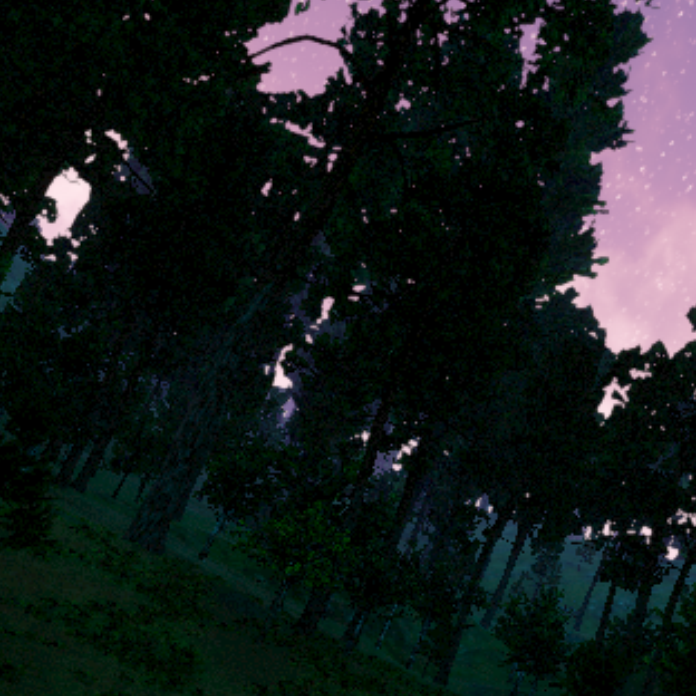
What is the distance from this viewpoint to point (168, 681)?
768 inches

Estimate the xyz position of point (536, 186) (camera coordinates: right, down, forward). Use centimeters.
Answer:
(945, -764, 3781)

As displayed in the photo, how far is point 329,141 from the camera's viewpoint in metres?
59.5

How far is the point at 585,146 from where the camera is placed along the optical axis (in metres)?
80.9

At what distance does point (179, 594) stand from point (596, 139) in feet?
227

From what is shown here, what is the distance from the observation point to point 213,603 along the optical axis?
92.7 feet

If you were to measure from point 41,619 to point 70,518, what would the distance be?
9.39 m

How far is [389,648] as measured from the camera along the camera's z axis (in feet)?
164

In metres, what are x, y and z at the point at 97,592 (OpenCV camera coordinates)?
(-8.90, 8.71, 24.25)

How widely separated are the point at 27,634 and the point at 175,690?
4.33 meters

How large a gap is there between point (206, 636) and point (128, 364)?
4274cm

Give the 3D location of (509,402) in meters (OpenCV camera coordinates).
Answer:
(14.82, 5.49, 65.47)

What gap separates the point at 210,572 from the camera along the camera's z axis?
38.2 meters

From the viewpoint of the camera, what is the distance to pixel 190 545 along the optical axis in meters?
46.4

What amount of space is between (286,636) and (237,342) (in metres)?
14.1

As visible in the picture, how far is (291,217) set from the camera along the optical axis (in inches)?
2240

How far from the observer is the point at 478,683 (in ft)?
151
